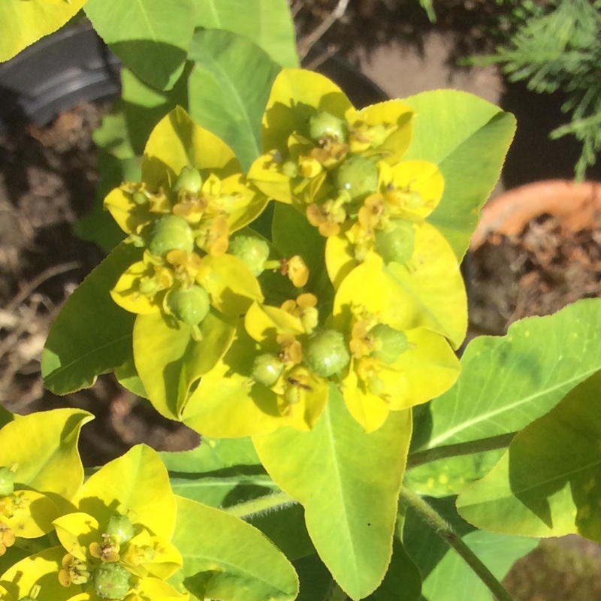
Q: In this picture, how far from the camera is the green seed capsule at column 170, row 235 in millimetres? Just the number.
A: 108
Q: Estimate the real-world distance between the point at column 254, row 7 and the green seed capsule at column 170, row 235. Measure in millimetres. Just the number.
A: 48
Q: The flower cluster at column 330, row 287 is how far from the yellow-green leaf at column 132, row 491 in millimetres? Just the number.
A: 31
